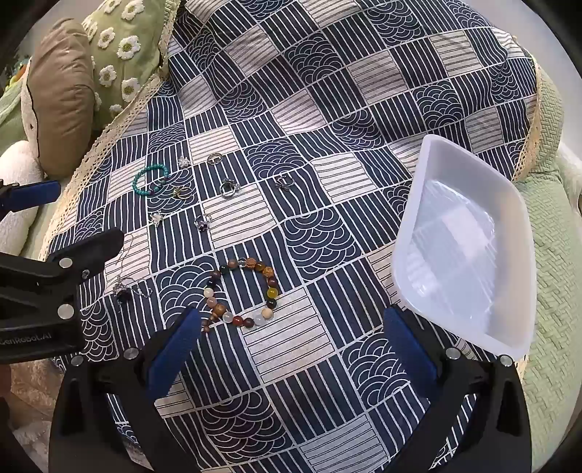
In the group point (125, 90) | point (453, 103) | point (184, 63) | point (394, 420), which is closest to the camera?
point (394, 420)

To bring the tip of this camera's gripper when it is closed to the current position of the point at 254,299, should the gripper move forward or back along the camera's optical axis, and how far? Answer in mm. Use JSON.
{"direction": "forward", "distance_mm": 78}

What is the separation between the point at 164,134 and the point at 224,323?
1.120 ft

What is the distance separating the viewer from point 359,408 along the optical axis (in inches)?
6.35

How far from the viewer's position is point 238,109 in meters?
0.343

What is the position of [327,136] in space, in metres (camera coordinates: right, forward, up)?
(0.062, 0.325, 0.169)

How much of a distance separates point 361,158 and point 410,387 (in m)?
0.303

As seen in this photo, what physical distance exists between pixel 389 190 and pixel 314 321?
0.666 feet

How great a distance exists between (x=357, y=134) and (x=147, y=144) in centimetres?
36.3

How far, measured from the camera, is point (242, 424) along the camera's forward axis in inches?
6.01

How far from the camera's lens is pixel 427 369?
6.2 cm

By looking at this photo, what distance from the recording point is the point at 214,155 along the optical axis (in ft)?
0.966

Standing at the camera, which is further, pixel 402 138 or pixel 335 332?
pixel 402 138

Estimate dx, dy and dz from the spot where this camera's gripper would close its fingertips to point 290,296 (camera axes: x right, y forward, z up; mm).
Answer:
(0, 82, -16)

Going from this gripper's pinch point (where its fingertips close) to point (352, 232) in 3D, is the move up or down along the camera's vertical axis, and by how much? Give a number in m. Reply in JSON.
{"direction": "up", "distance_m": 0.047}

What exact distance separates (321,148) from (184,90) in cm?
28.8

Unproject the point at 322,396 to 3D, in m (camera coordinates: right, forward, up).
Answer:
(0.030, 0.168, -0.142)

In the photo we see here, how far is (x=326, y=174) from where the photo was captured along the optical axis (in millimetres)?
284

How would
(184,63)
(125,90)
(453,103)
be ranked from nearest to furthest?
(453,103) < (125,90) < (184,63)

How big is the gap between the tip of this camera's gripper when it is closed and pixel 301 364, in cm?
9.2

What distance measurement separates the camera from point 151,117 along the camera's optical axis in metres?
0.309

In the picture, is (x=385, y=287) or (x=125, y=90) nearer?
(x=385, y=287)

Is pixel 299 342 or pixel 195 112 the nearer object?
pixel 299 342

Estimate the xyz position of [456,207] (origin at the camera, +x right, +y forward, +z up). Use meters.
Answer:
(0.261, 0.274, 0.054)

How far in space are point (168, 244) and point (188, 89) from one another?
30.9cm

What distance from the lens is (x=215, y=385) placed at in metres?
0.167

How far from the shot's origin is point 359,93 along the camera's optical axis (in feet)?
0.912
